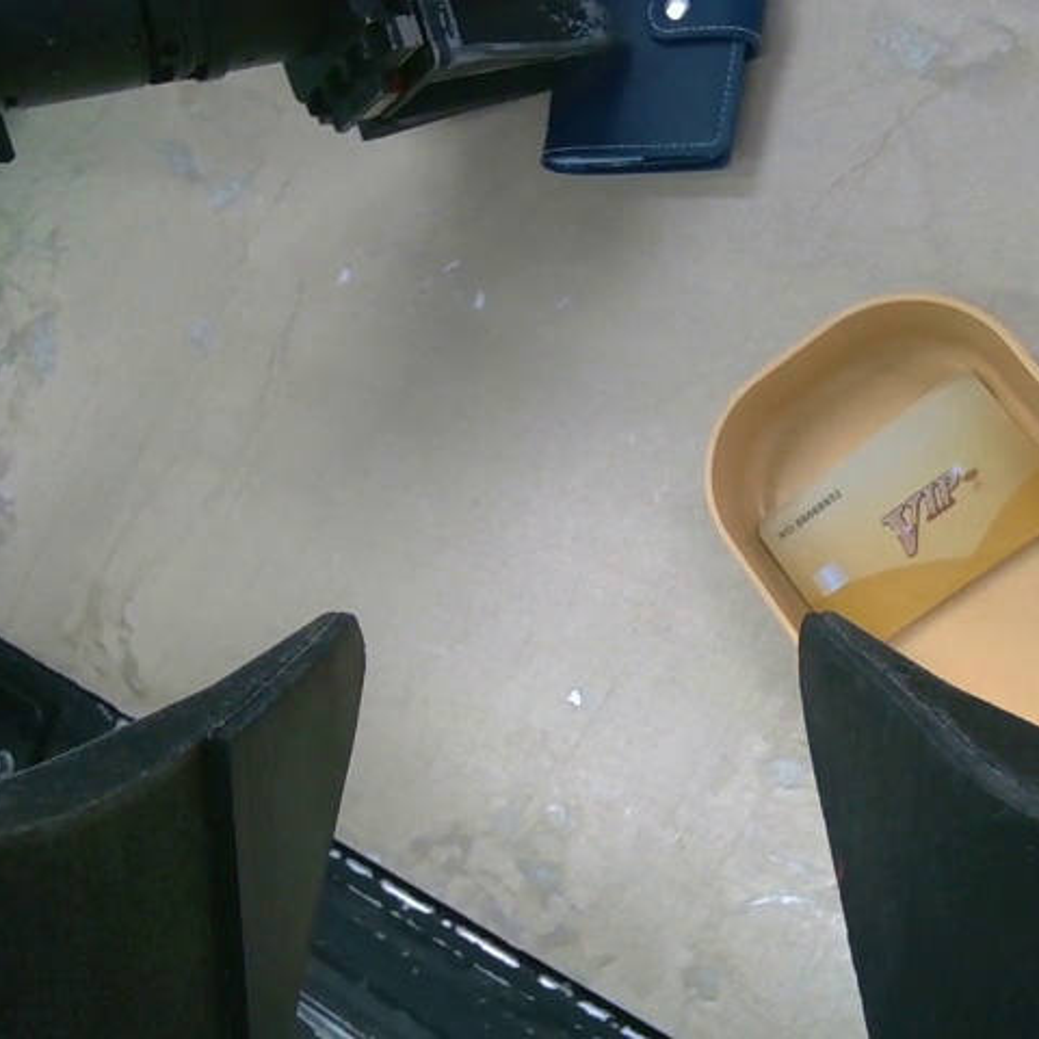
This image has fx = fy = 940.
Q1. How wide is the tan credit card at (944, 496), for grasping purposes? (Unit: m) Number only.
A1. 0.055

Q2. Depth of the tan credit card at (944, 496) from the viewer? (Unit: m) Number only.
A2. 0.299

